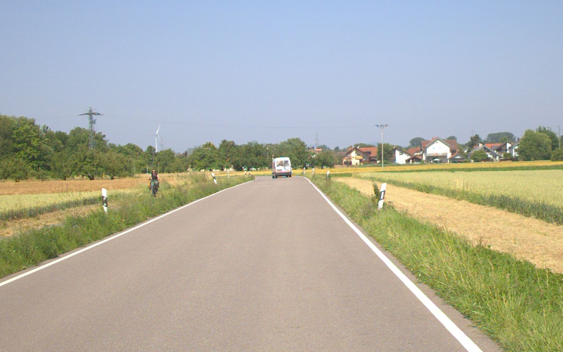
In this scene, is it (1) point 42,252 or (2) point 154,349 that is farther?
(1) point 42,252

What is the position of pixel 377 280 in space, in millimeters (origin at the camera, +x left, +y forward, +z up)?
(-1258, 16279, -1357)

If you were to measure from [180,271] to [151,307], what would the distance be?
4347 millimetres

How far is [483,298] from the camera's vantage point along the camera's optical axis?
40.1 ft

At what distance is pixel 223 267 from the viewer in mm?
18194

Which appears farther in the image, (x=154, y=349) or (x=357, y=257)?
(x=357, y=257)

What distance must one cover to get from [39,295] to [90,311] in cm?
215

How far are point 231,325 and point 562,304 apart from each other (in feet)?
10.1

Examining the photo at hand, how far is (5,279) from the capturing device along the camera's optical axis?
18.2 metres

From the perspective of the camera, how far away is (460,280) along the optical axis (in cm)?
1399

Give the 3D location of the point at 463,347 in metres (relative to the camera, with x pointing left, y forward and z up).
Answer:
(-1.53, 10.42, -1.44)

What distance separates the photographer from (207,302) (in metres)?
13.7

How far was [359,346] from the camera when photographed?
10425 mm

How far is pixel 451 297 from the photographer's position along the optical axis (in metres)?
14.0

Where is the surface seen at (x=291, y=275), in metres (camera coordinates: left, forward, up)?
(-0.13, 16.89, -1.35)

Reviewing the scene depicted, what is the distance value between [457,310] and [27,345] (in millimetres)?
4518

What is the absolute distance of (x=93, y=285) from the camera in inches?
646

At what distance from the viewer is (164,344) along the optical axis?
10.5 metres

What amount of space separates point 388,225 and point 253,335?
15298 mm

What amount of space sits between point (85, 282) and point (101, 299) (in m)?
2.65

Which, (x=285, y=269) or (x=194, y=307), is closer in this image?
(x=194, y=307)

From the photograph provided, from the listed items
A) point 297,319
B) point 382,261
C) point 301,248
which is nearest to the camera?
point 297,319

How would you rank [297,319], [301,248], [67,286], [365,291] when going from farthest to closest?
1. [301,248]
2. [67,286]
3. [365,291]
4. [297,319]
